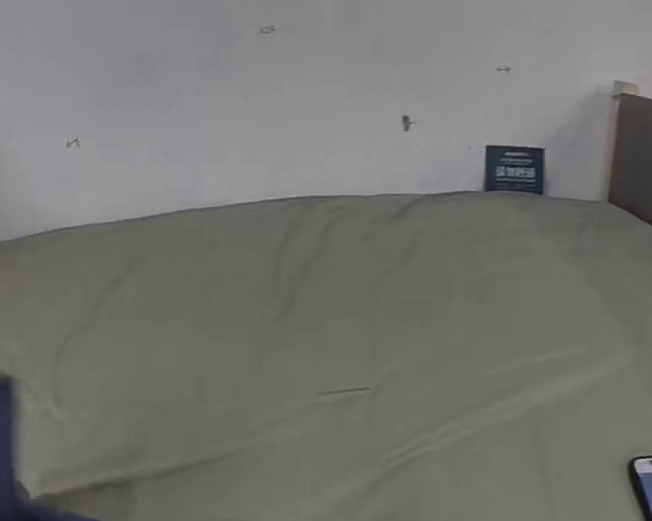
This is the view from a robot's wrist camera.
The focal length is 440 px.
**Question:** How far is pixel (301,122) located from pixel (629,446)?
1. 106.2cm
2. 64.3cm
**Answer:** 1. 106.2cm

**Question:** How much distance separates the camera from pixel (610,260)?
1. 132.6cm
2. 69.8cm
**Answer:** 2. 69.8cm

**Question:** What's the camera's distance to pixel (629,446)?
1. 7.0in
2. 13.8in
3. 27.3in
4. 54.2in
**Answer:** 2. 13.8in

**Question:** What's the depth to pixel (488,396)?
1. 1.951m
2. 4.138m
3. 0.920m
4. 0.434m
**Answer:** 4. 0.434m

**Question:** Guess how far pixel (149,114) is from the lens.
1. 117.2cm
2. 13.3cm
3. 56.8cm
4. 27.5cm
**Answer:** 1. 117.2cm

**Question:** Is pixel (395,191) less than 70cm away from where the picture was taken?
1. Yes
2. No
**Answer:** 2. No

